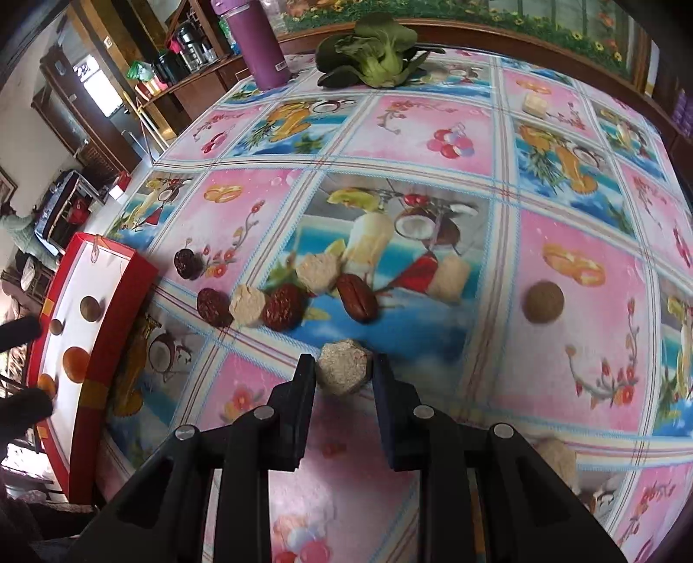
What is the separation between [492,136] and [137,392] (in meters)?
0.364

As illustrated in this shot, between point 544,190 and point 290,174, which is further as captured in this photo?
point 290,174

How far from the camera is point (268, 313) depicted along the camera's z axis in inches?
5.55

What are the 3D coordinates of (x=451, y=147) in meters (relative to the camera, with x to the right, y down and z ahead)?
(0.089, -0.118, 0.182)

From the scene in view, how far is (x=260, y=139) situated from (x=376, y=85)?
0.153 m

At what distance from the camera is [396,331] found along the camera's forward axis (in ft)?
0.439

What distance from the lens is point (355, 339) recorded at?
5.39 inches

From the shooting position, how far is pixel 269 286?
163 mm

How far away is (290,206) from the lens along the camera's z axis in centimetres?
18.9

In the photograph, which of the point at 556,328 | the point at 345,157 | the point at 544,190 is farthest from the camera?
the point at 345,157

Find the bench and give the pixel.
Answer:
(59, 209)

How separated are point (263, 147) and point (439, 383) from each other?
266mm

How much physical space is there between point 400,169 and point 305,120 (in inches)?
5.79

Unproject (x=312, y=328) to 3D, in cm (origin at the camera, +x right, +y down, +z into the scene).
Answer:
(-1.7, 2.0, 14.5)

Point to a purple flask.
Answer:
(260,43)

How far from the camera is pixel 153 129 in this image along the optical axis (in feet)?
4.452

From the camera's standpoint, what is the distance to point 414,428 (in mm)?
74

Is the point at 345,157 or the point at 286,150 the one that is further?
the point at 286,150

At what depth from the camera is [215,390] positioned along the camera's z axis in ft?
0.460
